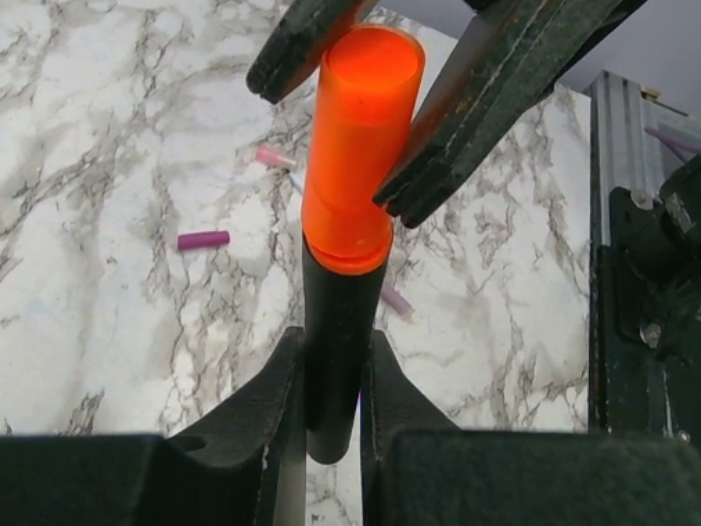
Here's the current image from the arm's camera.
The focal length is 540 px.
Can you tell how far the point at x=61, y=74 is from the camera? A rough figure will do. It's roughly 50 centimetres from the lens.
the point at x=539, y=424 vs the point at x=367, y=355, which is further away The point at x=539, y=424 is farther.
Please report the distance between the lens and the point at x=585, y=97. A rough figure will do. The depth is 71 centimetres.
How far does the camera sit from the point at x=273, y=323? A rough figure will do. Looks like 43 centimetres.
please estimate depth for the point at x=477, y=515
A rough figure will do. 3 centimetres.
